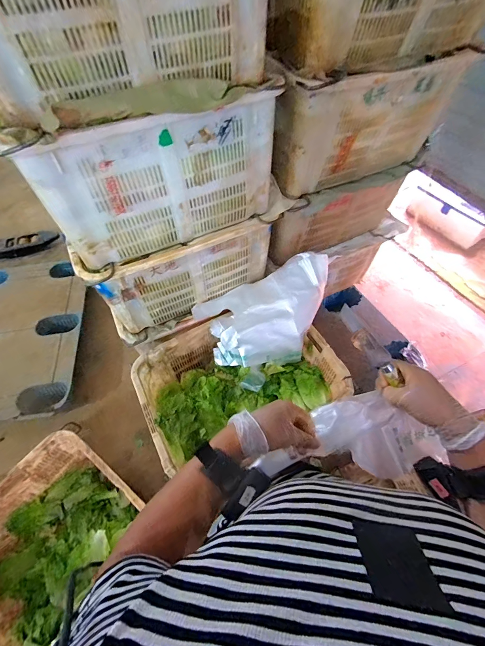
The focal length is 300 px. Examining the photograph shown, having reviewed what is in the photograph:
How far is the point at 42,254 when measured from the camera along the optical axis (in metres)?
2.17

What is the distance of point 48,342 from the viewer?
1.57 metres

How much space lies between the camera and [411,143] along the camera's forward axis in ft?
3.61

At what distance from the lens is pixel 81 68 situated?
57.7cm

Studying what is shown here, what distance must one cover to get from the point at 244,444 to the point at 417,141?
1.25m

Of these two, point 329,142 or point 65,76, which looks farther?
point 329,142

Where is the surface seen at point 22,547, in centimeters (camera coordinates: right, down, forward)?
(-81.1, 82.7, 112.3)

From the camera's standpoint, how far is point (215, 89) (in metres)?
0.66

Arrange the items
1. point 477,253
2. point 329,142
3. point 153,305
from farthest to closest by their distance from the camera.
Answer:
point 477,253 > point 153,305 > point 329,142

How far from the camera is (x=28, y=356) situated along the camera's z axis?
1550mm

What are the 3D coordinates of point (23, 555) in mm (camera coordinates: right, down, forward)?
(-758, 805, 1054)

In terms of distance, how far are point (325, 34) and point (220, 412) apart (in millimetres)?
1079

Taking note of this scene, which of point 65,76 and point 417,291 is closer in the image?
point 65,76

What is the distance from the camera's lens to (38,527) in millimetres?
1138

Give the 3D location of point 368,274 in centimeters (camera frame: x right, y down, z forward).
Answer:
(78.6, -30.5, 190.2)

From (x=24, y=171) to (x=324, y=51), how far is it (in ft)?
2.37

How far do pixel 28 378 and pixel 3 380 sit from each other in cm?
12.1

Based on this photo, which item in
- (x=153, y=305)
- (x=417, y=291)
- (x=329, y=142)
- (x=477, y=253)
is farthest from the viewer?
(x=477, y=253)

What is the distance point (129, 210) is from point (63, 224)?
0.16 meters

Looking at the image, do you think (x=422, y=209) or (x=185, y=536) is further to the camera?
(x=422, y=209)

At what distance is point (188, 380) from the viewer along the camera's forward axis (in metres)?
1.24

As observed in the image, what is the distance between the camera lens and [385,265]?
6.357 ft

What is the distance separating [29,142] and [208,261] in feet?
1.80
